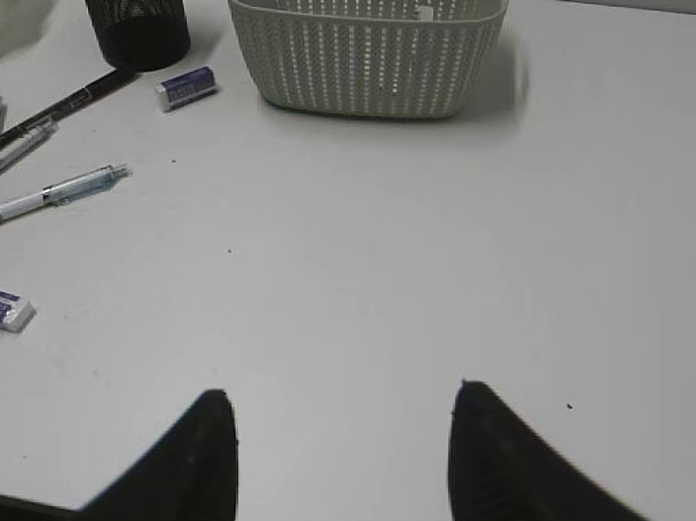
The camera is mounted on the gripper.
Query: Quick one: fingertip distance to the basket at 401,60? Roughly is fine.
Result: 41 cm.
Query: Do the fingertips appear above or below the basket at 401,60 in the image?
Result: Below.
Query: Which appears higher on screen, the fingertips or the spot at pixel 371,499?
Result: The fingertips.
